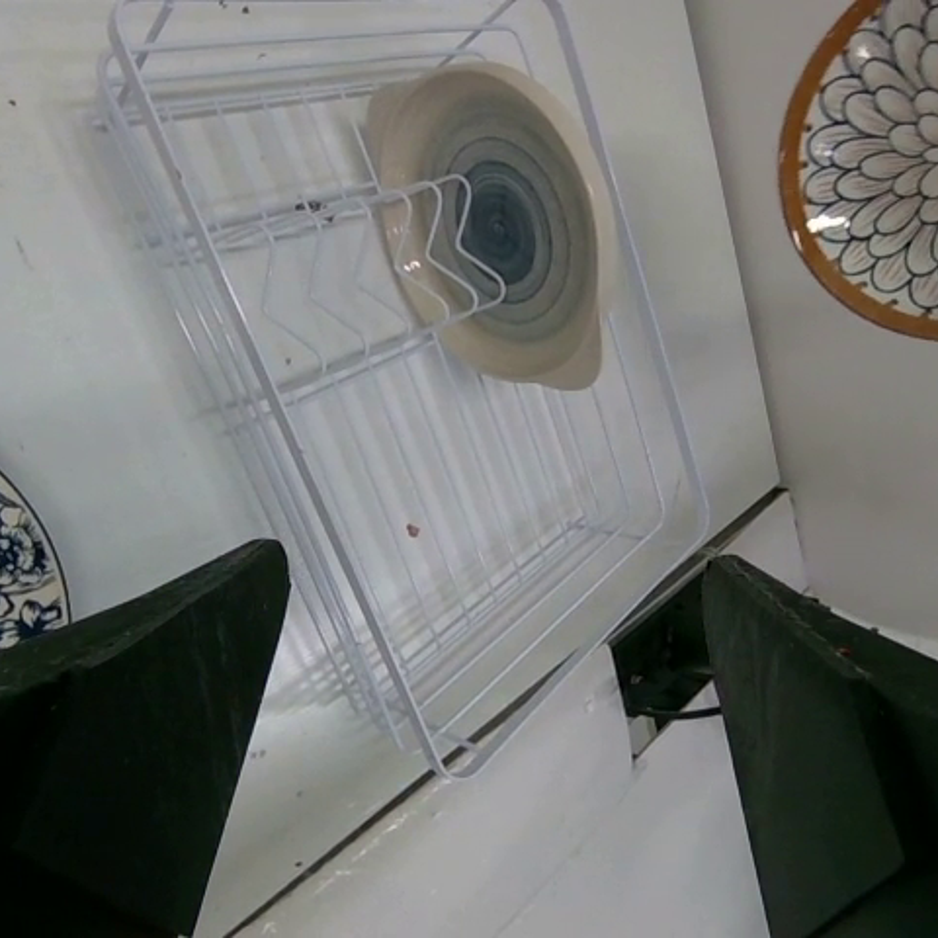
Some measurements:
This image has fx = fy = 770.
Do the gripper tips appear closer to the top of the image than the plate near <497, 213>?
No.

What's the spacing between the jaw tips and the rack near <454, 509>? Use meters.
That's about 0.420 m.

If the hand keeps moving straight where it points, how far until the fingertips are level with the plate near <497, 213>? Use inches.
13.0 in more.

